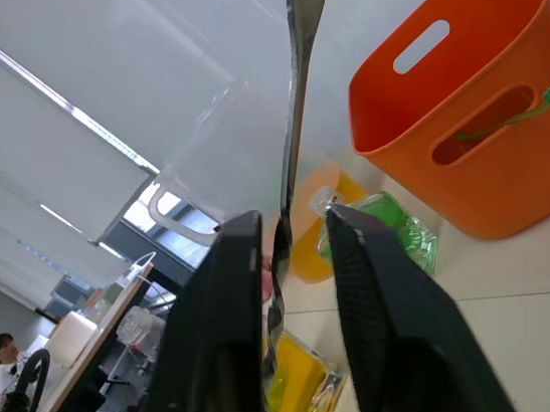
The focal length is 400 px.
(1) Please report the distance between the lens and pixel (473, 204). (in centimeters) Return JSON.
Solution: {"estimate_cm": 33.6}
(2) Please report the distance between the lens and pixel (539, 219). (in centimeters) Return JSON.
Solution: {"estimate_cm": 33.7}
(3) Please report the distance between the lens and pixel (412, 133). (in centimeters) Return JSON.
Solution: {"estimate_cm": 30.4}
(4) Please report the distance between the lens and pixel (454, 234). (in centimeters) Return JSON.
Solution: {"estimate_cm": 41.2}
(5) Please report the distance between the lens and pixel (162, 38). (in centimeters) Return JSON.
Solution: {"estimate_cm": 85.1}
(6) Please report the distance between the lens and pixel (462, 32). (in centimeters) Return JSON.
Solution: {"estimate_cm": 45.1}
